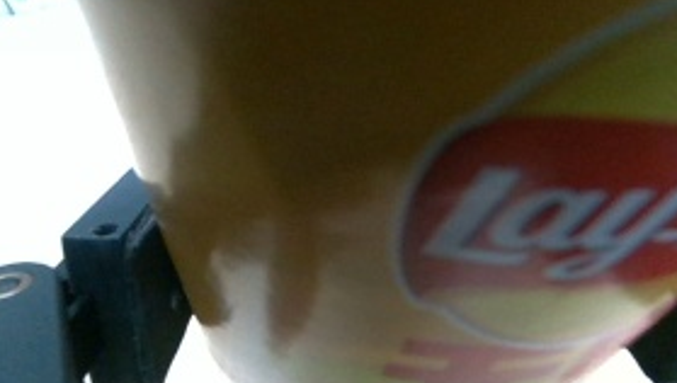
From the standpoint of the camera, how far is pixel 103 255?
0.074 m

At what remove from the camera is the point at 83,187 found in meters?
0.296

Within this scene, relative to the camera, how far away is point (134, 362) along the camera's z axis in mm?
80

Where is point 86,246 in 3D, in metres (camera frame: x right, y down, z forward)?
(-0.035, 0.007, 0.074)

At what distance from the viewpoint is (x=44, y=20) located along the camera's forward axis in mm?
425

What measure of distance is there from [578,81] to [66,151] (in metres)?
0.332

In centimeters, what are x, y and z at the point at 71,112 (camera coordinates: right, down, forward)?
(-17.1, -5.1, 34.3)

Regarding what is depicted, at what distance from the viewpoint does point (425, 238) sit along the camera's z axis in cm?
4.9

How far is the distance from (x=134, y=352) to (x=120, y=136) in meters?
0.279

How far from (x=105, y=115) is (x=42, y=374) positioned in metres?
0.317

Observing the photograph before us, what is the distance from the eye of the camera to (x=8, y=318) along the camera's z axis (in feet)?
0.220

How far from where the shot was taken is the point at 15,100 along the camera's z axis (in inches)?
13.67

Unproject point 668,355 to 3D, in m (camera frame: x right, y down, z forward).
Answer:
(0.052, 0.026, 0.081)

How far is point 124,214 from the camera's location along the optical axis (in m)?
0.079

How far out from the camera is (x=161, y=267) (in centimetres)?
8.2
